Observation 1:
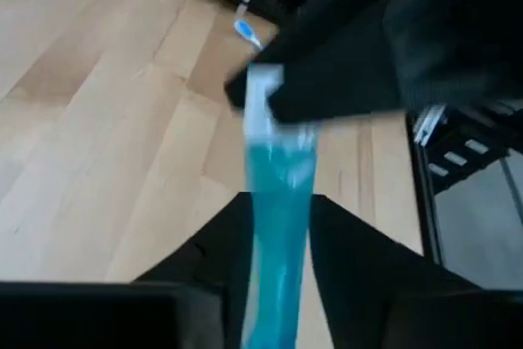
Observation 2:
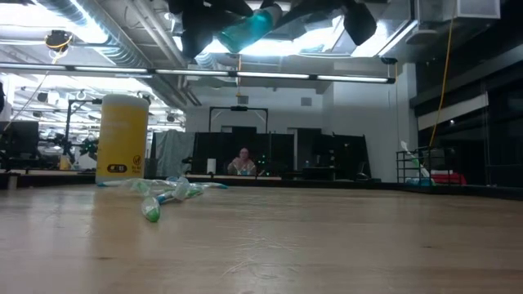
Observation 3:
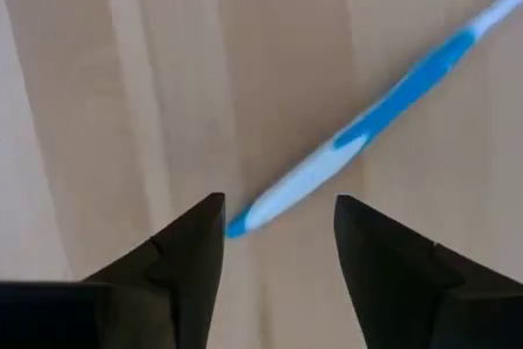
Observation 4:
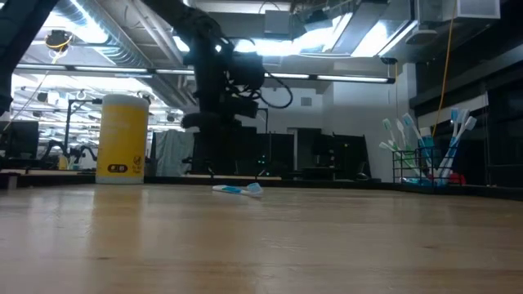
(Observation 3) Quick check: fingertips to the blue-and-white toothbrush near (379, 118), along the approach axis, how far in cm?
3.9 cm
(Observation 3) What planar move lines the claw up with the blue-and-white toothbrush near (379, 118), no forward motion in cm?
Right: 4.0 cm; up: 1.7 cm
